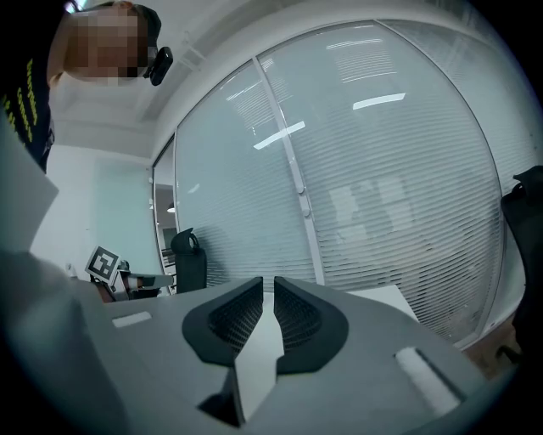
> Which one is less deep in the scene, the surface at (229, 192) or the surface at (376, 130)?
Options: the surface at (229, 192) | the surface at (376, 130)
the surface at (376, 130)
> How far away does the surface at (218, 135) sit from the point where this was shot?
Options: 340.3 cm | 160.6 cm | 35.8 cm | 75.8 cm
75.8 cm
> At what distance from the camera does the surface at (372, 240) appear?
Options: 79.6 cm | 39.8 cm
39.8 cm
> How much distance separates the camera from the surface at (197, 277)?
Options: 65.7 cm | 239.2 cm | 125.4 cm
65.7 cm
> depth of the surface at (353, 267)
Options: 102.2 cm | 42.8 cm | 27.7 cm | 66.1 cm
42.8 cm
